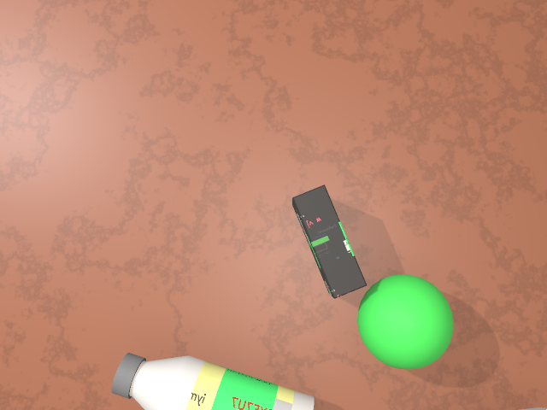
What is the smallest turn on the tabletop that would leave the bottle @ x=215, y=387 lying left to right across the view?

17°

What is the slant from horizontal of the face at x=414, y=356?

37°

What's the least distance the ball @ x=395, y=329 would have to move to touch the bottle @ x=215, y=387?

5.3cm

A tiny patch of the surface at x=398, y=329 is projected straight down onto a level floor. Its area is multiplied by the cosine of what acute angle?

21°

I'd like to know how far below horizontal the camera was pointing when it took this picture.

84°

